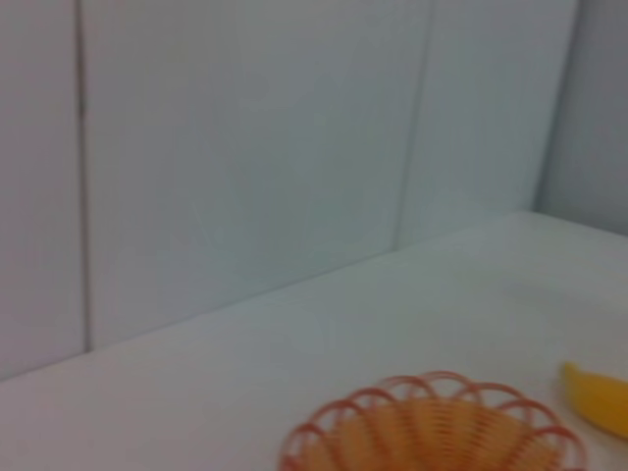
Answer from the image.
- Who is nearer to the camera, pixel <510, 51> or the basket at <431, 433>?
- the basket at <431, 433>
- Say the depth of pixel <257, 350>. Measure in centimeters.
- 47.5 cm
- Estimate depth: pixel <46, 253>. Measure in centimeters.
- 40.5 cm
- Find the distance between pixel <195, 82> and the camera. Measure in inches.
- 17.4 in
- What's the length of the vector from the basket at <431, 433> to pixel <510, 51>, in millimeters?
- 555 mm
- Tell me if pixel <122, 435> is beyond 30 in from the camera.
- no
